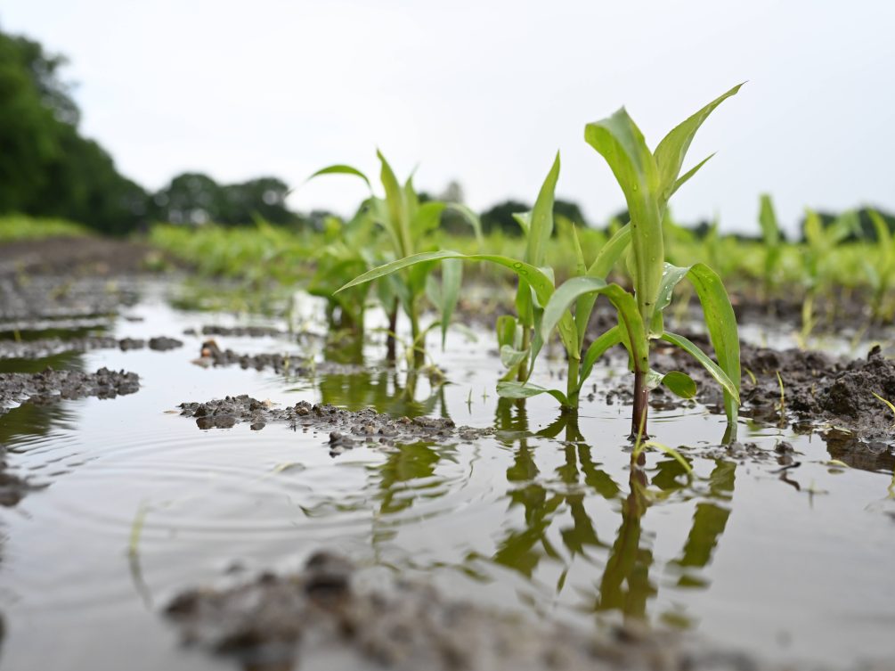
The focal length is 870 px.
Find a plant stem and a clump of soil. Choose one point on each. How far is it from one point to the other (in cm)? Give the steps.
Plant stem: pixel (639, 406), depth ≈ 63.2 cm
Clump of soil: pixel (326, 421), depth ≈ 66.7 cm
Difference across the image ≈ 23.7 cm
Depth difference = 66.7 - 63.2 = 3.5 cm
Total distance = sqrt(difference across the image^2 + depth difference^2) = sqrt(23.7^2 + 3.5^2) = 24.0 cm
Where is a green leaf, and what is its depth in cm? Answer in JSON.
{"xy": [509, 263], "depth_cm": 62.3}
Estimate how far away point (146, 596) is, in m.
0.400
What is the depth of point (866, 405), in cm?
72.7
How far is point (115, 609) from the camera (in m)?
0.391
